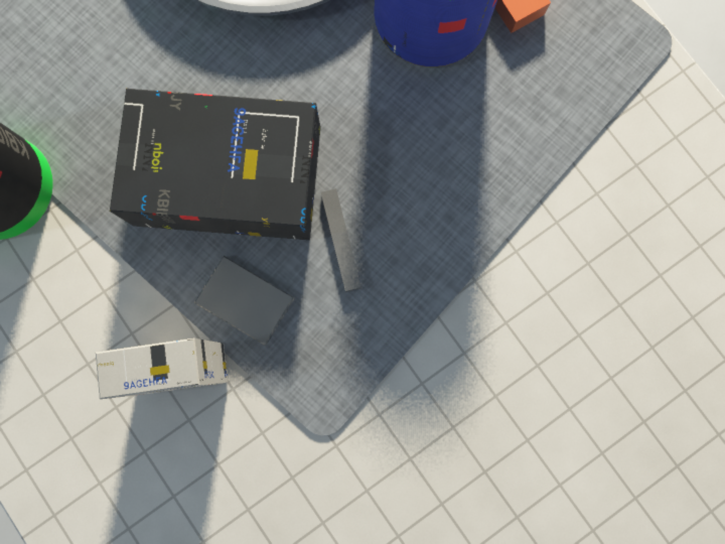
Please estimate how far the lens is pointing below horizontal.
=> about 82°
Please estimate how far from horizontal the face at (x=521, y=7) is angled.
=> about 0°
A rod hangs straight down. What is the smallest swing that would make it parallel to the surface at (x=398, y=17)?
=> about 0°
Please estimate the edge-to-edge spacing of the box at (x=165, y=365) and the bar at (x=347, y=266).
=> about 80mm
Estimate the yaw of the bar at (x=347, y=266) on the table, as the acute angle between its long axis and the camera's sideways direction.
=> about 76°
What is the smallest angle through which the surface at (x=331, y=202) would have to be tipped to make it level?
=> about 0°
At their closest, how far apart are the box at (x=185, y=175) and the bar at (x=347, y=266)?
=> about 4mm
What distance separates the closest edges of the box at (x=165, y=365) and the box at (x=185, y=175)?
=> about 67mm
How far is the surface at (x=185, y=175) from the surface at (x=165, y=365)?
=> about 111mm
